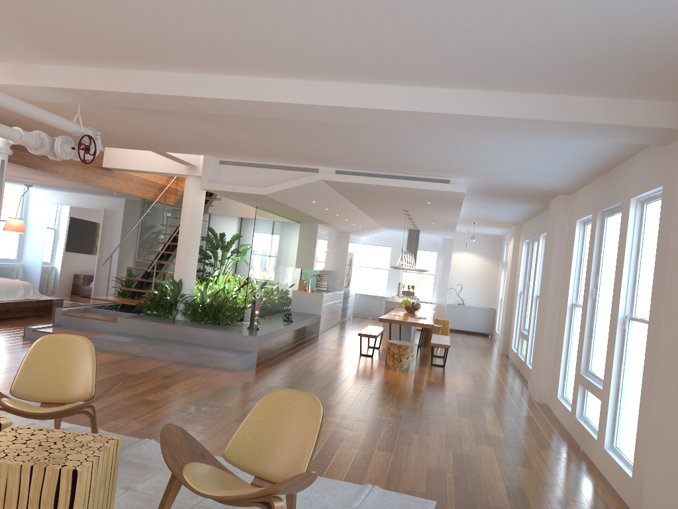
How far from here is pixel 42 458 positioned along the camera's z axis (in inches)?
101

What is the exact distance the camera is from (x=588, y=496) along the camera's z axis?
14.3ft

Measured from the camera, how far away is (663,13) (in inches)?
105

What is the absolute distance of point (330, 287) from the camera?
14.8 m

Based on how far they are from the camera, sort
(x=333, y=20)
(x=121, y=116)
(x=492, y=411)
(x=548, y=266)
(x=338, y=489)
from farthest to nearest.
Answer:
(x=548, y=266) > (x=492, y=411) > (x=121, y=116) > (x=338, y=489) > (x=333, y=20)

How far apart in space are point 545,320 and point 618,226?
2.40 metres

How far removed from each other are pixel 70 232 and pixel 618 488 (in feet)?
38.3

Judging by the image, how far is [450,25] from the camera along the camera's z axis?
3044 millimetres

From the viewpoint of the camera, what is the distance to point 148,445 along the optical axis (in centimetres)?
434

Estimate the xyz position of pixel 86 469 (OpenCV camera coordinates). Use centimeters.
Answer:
(-108, 92, 252)

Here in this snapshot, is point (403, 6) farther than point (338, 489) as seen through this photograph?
No

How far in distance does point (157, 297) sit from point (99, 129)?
322 cm

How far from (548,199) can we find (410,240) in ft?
21.0

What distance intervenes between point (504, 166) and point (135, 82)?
369 centimetres

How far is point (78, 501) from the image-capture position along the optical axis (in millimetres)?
2470

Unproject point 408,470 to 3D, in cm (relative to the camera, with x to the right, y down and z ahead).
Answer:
(53, 164, 448)

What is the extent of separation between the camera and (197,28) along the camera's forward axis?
3.49 meters

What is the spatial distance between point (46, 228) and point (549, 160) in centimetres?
1110

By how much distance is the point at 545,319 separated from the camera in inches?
302

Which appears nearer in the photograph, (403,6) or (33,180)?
(403,6)

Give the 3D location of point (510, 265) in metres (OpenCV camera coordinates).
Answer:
(3.63, 0.23, 12.44)

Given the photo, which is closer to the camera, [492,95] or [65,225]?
[492,95]

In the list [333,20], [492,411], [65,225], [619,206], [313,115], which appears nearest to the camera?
[333,20]
